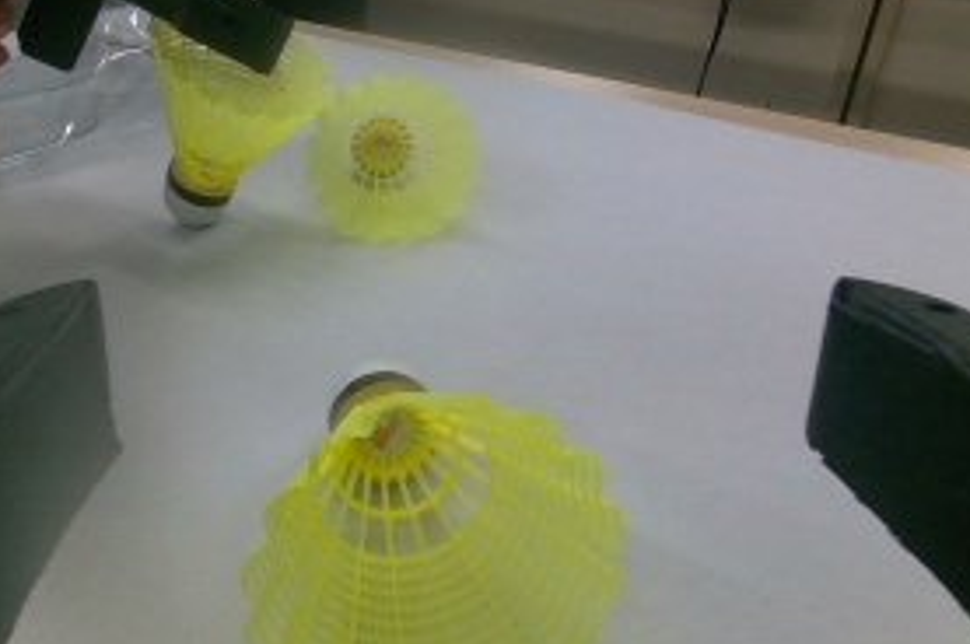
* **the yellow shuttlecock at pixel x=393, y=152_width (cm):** 6
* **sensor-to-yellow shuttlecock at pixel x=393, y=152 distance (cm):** 29
